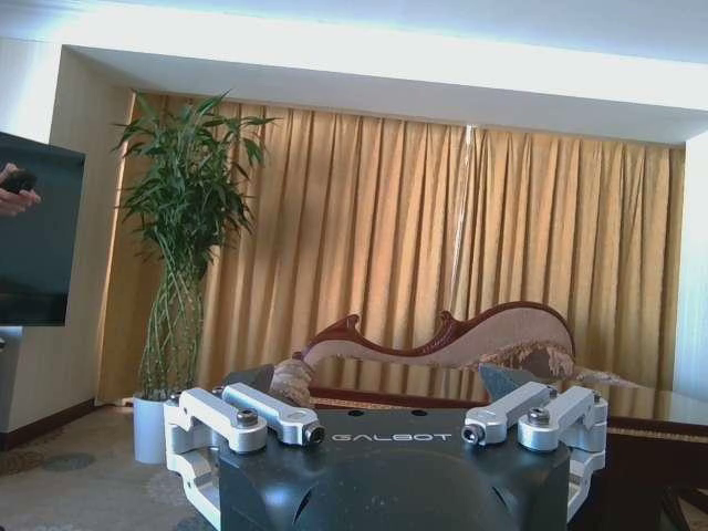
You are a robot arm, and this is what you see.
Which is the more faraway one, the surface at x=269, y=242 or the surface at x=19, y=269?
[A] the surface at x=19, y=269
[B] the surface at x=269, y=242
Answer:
B
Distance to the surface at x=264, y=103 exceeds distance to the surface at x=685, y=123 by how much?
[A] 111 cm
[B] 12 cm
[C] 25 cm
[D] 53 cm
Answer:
D
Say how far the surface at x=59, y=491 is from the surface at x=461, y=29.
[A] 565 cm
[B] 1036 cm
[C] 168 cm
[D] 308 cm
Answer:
D
